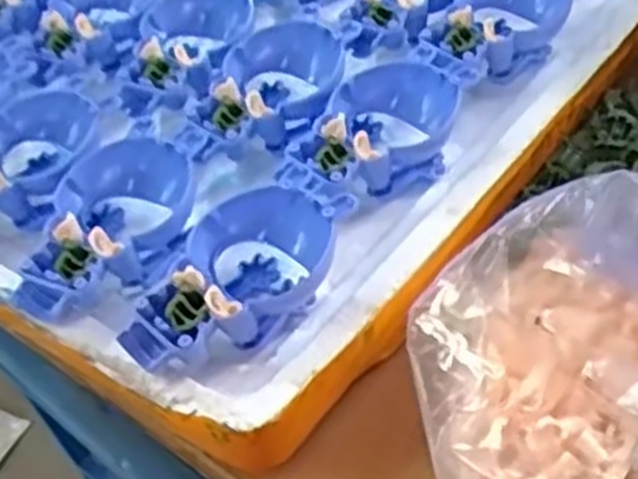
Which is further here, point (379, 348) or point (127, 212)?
point (127, 212)

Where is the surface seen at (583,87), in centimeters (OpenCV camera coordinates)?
(13.3, -7.6, 45.0)

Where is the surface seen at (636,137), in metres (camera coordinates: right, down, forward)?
(0.159, -0.051, 0.444)

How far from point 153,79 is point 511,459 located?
0.879 feet

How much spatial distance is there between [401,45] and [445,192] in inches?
4.22

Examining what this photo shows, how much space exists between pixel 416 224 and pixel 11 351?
0.22 metres

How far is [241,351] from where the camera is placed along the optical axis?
1.211 ft

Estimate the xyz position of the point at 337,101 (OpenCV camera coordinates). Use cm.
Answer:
(1.0, -6.5, 44.1)

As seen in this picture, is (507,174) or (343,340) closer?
(343,340)

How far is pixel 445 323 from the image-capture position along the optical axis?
331 millimetres

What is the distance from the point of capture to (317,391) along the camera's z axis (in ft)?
1.14

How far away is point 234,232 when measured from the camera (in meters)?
0.40

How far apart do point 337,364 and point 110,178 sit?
5.62 inches

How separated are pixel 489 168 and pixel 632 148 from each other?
3.34 inches

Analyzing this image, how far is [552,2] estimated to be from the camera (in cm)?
46.7

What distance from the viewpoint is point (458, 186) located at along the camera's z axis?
41.2 cm

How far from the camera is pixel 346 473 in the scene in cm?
35.7

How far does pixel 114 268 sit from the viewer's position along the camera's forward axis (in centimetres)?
39.3

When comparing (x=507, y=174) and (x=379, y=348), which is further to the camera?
(x=507, y=174)

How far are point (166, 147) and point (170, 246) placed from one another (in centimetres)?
4.6

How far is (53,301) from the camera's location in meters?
0.38
